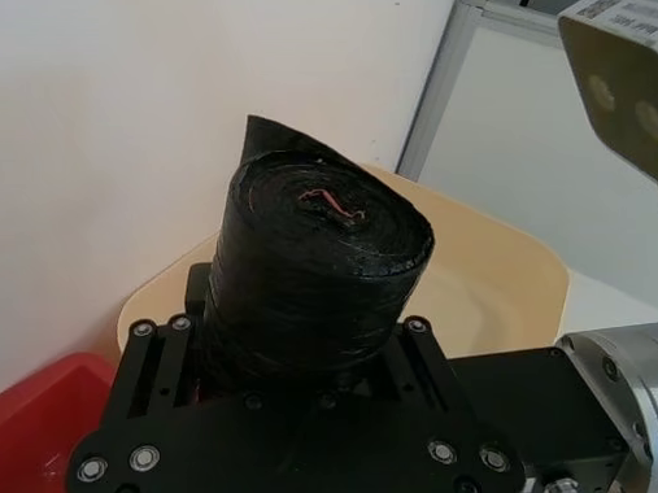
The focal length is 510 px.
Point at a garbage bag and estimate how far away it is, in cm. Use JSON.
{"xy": [312, 261], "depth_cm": 10.7}
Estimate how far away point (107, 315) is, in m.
0.323
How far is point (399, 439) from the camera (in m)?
0.109
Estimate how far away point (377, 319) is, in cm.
11.6
